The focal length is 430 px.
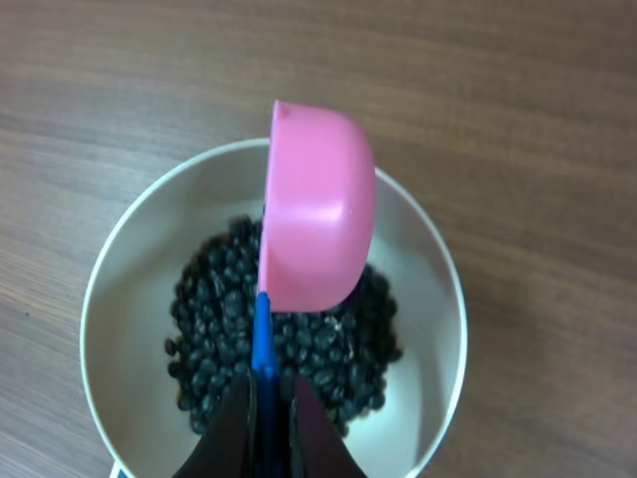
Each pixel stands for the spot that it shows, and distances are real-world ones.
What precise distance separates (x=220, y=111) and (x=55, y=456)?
0.903 ft

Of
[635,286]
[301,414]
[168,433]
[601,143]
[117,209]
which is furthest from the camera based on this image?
[117,209]

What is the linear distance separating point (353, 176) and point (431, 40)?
24.3cm

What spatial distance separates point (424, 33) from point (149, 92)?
8.69 inches

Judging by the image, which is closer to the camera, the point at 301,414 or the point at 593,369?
the point at 301,414

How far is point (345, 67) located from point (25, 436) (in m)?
0.354

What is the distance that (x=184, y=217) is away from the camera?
22.8cm

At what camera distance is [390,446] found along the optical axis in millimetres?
187

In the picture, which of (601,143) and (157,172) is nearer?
(601,143)

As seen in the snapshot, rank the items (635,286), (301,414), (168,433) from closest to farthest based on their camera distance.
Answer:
1. (301,414)
2. (168,433)
3. (635,286)

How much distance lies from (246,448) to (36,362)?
30.9 cm

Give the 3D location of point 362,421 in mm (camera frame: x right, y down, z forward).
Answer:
(21, 92, 219)

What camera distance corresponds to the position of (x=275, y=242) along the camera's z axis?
12.5 centimetres

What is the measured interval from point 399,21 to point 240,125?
0.144 m

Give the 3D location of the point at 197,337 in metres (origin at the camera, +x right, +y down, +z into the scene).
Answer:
(-0.067, 0.055, 0.233)

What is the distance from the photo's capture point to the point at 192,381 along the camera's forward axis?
22.6 cm

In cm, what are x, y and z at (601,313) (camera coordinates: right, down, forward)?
(16.2, 4.3, 26.4)

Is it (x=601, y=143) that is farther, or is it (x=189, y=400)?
(x=601, y=143)

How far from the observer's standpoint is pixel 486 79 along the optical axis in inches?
12.26

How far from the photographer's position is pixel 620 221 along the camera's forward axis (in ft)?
0.907

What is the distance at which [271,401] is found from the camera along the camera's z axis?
0.084m

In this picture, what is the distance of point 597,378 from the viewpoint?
10.06 inches

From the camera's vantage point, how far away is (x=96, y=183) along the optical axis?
329mm
